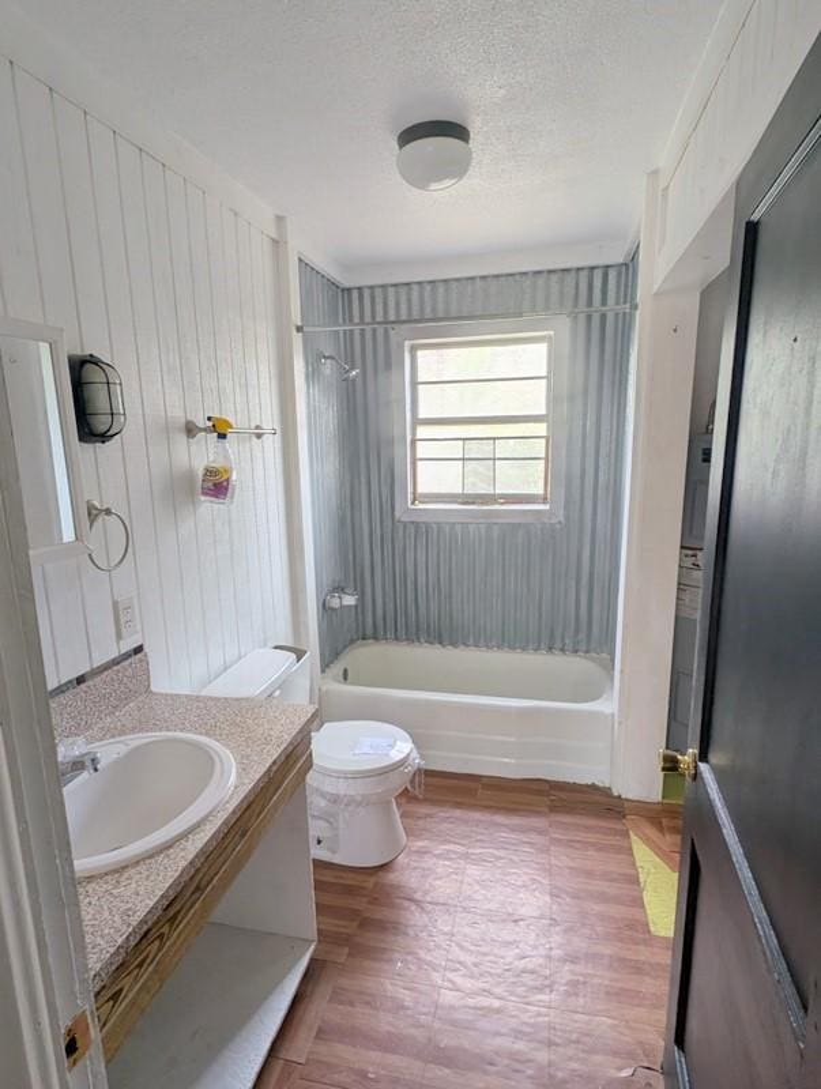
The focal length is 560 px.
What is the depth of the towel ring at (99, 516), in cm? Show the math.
Edge pixels: (108, 506), (108, 574)
Physical size ≈ 17.5 cm
Size in pixels = 574 - 506 = 68 px
Depth = focal length · physical size / size in pixels = 560 · 17.5 / 68 = 144.1 cm
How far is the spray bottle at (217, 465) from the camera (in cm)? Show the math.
Edge pixels: (223, 417), (216, 503)
Physical size ≈ 28.6 cm
Size in pixels = √((223 - 216)² + (503 - 417)²) = 86 px
Depth = focal length · physical size / size in pixels = 560 · 28.6 / 86 = 186.2 cm
